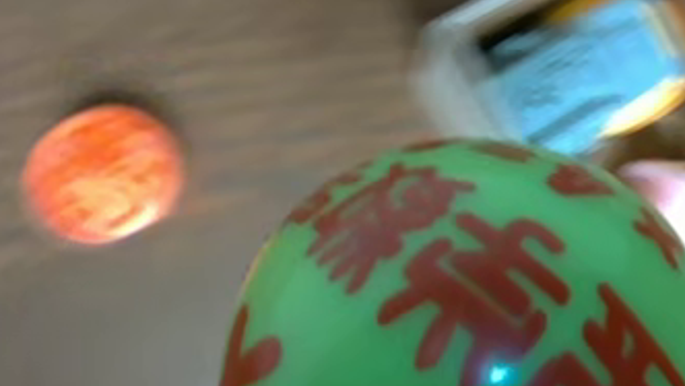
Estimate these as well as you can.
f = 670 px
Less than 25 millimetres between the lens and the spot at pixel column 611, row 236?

no

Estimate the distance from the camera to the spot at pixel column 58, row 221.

The spot at pixel column 58, row 221 appears at a camera distance of 288 millimetres.

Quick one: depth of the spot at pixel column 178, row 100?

The camera is separated from the spot at pixel column 178, row 100 by 310 millimetres.

